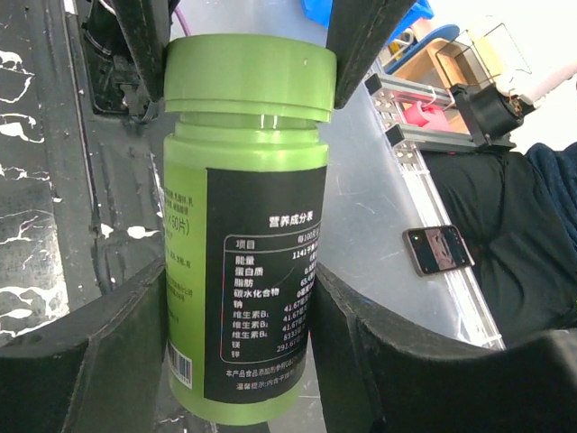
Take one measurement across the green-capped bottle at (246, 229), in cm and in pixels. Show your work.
Physical span: about 4.4 cm
Edge pixels: (164, 222), (317, 236)
Span in the image = sqrt((317 - 164)^2 + (236 - 222)^2) = 154 px
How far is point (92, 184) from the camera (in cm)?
36.7
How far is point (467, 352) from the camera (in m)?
0.060
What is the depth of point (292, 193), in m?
0.100
